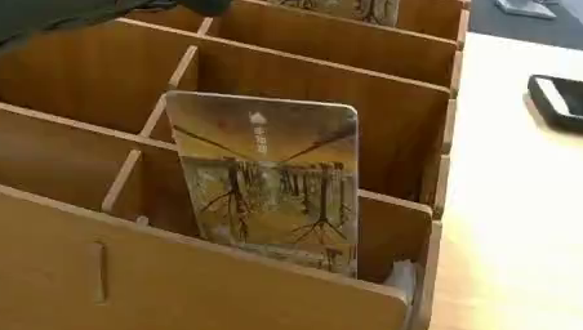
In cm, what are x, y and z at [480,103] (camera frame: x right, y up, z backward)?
(14.4, 4.7, -42.6)

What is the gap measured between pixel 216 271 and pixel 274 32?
10.0cm

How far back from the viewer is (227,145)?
6.07 inches

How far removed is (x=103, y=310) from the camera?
183mm

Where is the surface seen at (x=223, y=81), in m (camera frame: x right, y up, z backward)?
(-0.026, 0.032, -0.210)

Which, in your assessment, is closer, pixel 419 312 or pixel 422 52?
pixel 419 312

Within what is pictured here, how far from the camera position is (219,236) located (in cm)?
18.3

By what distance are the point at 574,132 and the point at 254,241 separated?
1.009 feet

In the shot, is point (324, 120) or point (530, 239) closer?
point (324, 120)

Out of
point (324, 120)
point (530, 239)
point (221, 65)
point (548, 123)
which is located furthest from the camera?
point (548, 123)

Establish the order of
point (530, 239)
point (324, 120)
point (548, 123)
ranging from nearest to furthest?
point (324, 120) < point (530, 239) < point (548, 123)

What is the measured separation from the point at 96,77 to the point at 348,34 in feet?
0.337

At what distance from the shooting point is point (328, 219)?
166mm

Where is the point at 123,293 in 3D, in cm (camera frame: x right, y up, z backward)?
(-5.2, -4.0, -17.6)

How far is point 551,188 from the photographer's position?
33.6 cm

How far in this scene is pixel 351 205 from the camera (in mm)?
160

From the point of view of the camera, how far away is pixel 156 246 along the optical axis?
0.535 feet

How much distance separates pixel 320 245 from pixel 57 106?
0.134 meters

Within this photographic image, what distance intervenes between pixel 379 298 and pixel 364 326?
0.012 m

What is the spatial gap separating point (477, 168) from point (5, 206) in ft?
0.874

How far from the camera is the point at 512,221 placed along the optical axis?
30.3 cm

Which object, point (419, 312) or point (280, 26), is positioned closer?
point (419, 312)

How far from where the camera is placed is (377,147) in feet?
0.687
